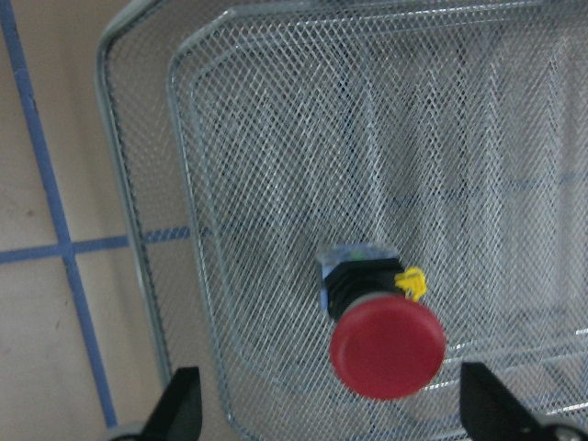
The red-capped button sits 30mm from the gripper's fingertips.
